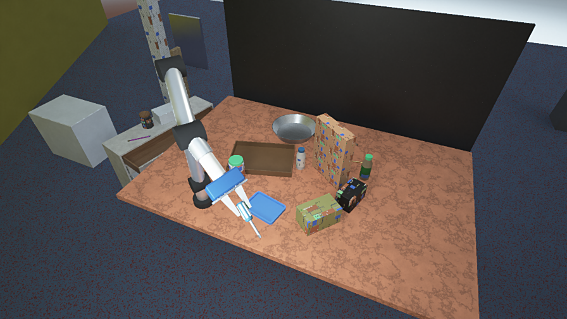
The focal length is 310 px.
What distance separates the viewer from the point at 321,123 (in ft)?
4.17

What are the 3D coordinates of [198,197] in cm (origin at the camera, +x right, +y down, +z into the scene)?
(-34.3, 15.4, 124.5)

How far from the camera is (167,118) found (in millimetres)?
2118

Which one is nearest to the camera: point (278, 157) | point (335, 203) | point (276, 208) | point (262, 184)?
point (335, 203)

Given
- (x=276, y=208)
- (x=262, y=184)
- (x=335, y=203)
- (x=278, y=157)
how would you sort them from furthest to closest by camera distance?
(x=278, y=157)
(x=262, y=184)
(x=276, y=208)
(x=335, y=203)

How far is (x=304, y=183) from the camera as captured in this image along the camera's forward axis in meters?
1.38

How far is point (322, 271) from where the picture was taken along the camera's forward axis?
3.474ft

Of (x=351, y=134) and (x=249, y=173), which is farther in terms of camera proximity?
(x=249, y=173)

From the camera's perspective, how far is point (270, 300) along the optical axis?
1.63 m

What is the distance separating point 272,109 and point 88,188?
4.889 feet

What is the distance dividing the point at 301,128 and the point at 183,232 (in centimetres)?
99.9

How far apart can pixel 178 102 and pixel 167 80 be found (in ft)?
0.31

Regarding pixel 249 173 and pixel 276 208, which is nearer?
pixel 276 208

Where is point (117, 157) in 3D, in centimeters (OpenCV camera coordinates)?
(-102.9, -1.0, 191.4)

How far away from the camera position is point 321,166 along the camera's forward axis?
138.6 centimetres

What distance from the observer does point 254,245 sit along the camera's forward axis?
3.724 ft

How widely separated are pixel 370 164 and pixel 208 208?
2.323 feet

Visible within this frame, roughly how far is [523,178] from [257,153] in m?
2.11

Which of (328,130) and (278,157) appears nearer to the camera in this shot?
(328,130)

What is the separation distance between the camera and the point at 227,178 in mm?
805

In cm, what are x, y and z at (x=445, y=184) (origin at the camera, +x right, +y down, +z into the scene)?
(72.2, 11.1, 137.6)

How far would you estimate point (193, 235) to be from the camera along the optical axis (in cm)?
193.6

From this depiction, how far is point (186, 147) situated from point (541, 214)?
7.851 ft
